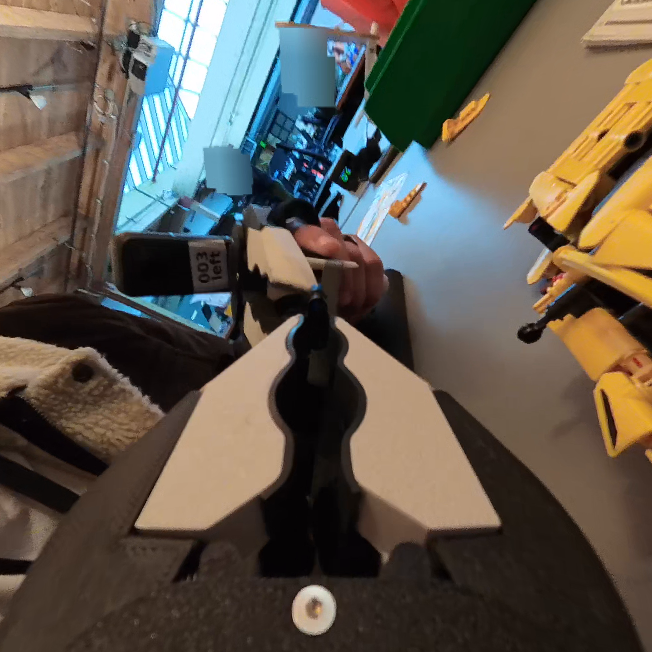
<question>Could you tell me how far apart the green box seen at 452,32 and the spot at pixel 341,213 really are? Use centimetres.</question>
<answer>around 48.3 centimetres</answer>
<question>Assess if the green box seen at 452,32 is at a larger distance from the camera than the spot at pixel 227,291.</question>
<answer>yes</answer>
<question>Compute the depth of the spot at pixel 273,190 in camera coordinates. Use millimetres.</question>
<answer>around 4675 millimetres</answer>
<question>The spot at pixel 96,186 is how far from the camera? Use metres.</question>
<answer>around 5.029 metres</answer>
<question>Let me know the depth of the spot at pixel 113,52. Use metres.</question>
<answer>around 4.266 metres</answer>
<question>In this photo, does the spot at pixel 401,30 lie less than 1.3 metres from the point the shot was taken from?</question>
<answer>yes</answer>
